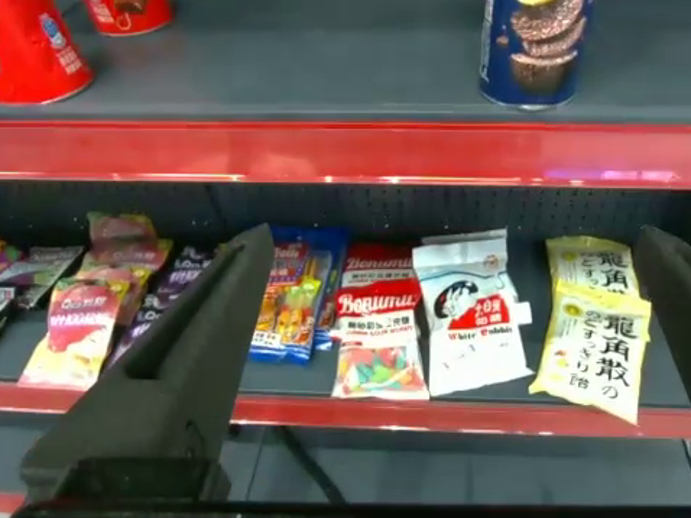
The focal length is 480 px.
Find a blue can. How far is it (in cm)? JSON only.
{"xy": [535, 49], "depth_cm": 27.9}
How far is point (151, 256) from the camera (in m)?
0.78
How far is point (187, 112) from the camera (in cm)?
31.8
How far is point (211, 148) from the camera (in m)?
0.32
